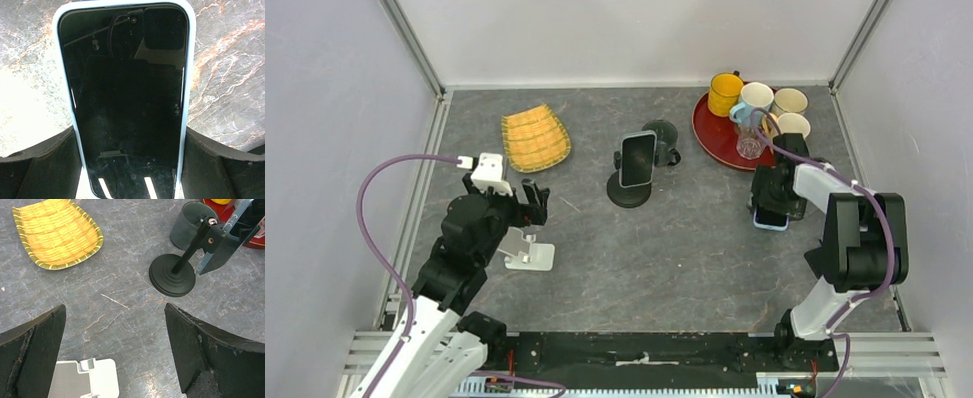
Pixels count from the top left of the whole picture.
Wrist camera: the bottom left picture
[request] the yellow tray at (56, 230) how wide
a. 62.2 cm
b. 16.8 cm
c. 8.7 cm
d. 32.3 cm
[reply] b
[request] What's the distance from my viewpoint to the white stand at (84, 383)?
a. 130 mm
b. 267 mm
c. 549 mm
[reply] b
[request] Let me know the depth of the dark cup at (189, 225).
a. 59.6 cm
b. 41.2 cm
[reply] b
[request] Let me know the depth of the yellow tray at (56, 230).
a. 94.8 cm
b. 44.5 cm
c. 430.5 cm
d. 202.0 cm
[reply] b
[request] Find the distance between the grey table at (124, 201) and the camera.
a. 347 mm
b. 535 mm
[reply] b
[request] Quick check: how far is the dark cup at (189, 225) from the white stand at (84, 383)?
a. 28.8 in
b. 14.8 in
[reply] b
